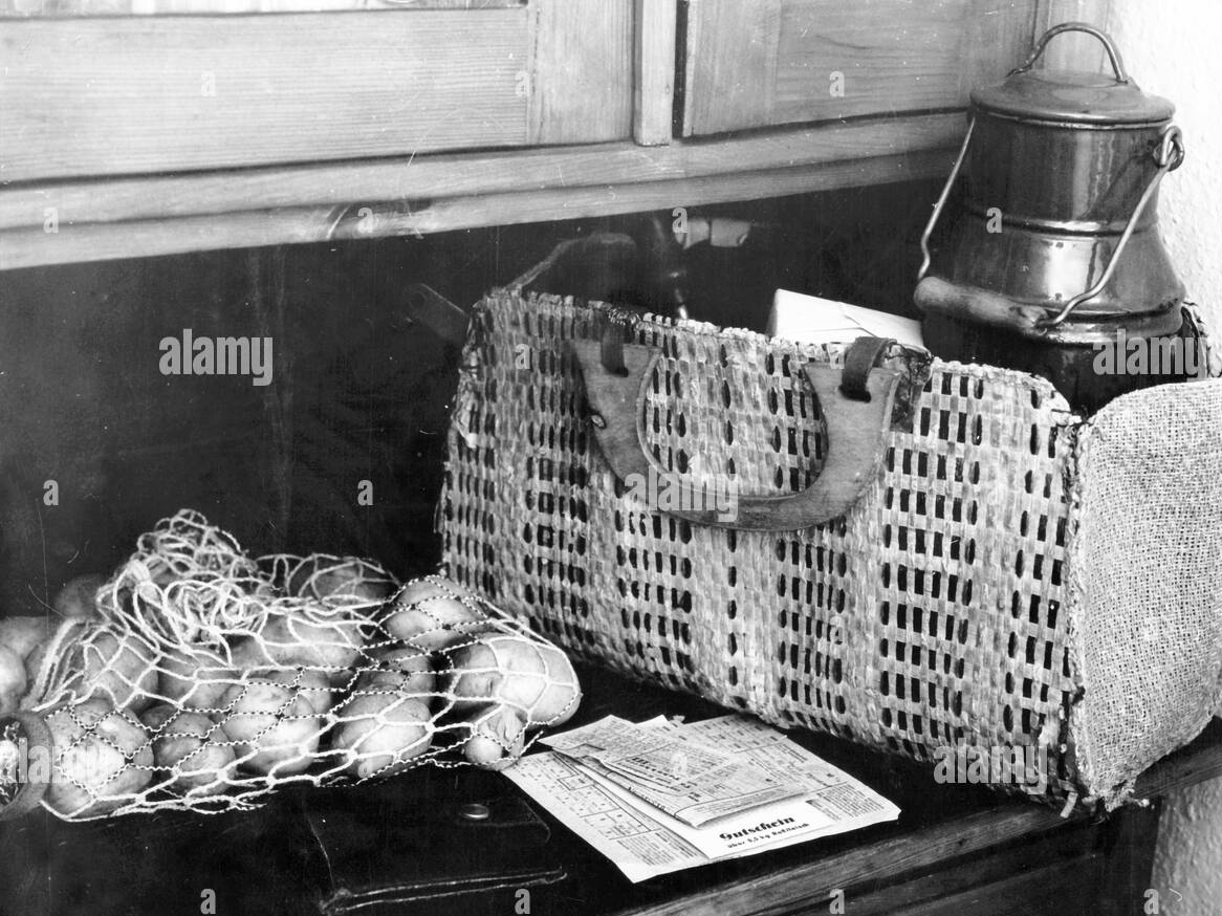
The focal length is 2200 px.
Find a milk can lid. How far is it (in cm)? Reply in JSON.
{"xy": [1074, 91], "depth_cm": 118.4}
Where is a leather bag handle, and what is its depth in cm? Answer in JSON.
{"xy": [748, 511], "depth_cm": 116.9}
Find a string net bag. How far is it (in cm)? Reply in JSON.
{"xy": [280, 677], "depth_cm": 117.0}
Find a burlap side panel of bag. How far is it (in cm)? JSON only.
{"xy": [1156, 570], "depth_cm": 117.4}
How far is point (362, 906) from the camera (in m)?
1.064
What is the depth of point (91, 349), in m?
1.316
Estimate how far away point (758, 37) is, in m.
1.214
